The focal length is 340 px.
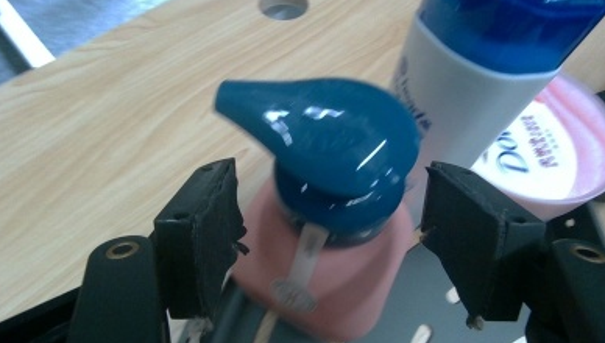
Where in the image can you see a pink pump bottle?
[337, 144]

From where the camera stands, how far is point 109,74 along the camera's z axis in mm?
286

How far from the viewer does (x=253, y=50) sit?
0.996 feet

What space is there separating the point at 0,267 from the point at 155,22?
0.771ft

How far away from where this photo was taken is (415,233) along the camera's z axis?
219 millimetres

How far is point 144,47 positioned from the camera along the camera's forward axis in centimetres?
30.3

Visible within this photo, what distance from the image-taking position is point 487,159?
6.55 inches

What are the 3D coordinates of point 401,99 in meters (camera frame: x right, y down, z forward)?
(0.037, -0.027, 0.127)

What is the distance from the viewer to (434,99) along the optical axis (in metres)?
0.11

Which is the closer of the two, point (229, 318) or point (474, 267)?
point (474, 267)

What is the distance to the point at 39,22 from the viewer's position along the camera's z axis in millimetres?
1247

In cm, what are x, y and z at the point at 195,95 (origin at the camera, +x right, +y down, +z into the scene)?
(-8.7, -6.2, 27.6)

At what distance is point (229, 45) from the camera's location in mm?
306

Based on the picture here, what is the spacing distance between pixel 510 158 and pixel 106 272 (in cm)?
17.6

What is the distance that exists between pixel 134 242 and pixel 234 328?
141mm

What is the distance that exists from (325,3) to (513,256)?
1.065ft

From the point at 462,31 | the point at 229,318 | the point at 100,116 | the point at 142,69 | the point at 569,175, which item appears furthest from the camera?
the point at 142,69

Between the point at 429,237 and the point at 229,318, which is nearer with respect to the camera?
the point at 429,237
